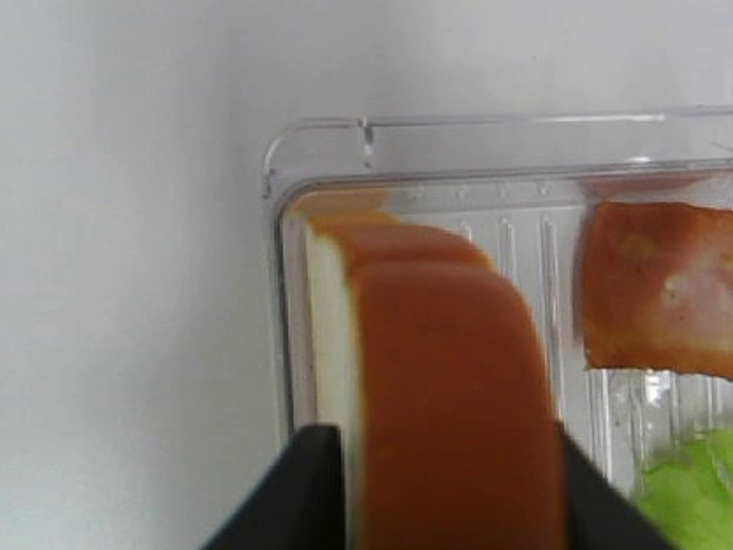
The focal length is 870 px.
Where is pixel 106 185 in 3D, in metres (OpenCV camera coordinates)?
(-0.058, -0.020, 0.198)

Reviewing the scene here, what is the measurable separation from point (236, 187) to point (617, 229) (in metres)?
0.094

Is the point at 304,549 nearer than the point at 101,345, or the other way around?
the point at 304,549

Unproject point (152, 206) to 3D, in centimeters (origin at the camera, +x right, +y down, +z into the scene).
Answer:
(-4.8, -1.6, 20.0)

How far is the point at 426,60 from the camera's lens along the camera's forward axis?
210 millimetres

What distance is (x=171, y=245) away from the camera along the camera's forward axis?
0.201 metres

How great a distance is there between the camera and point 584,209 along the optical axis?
8.61 inches

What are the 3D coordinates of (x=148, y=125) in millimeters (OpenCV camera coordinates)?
(-49, -34, 199)

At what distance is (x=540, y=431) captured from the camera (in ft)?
0.280

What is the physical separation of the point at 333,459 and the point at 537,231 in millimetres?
126

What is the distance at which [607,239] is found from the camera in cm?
21.3

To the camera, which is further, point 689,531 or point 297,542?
point 689,531

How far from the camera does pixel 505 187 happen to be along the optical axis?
0.215 metres

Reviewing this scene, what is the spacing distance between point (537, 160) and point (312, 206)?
58 mm

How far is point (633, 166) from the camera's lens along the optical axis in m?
0.221

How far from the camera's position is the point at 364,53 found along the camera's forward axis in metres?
0.208

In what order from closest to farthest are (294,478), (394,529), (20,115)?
(394,529), (294,478), (20,115)

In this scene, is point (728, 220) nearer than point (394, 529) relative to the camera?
No

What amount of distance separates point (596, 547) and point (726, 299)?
0.151 meters

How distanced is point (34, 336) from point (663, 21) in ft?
0.561

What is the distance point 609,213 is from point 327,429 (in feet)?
0.408

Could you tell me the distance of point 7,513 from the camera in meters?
0.197

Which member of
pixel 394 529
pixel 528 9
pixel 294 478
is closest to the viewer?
pixel 394 529
